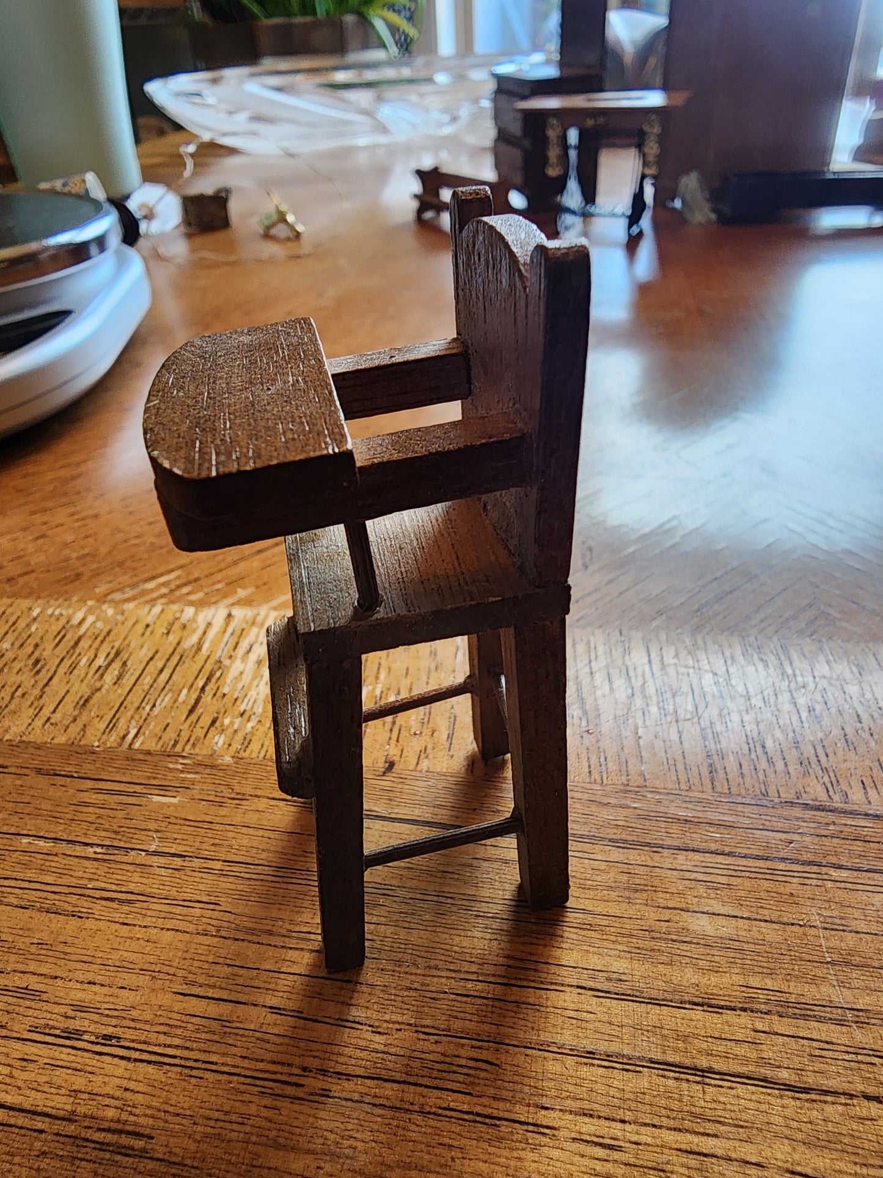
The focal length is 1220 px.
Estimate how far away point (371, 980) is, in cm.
15.1
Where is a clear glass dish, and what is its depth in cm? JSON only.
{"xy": [335, 104], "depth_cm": 53.2}
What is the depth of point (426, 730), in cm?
19.0
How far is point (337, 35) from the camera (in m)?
0.775
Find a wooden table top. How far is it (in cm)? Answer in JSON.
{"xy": [605, 101], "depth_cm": 46.2}
